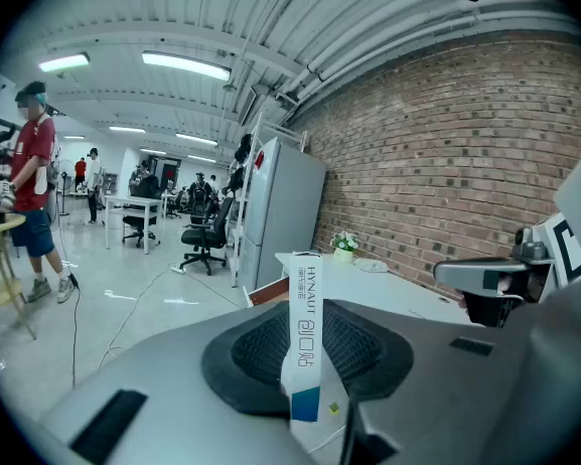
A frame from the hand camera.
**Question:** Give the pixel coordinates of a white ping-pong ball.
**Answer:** Can't see any white ping-pong ball

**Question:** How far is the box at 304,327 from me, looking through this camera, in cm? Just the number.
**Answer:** 10

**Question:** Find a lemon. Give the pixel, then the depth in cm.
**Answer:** Not in view

